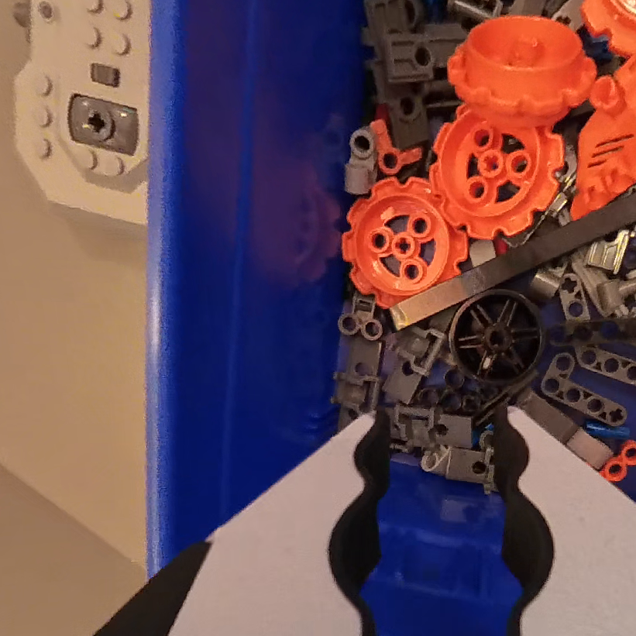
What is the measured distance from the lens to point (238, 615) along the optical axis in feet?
0.255

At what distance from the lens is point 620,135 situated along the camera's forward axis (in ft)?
0.614

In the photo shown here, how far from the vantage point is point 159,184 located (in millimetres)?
135

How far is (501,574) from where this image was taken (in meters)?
0.156

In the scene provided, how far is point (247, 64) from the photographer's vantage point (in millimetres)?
155

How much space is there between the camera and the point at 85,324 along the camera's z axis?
25.8cm
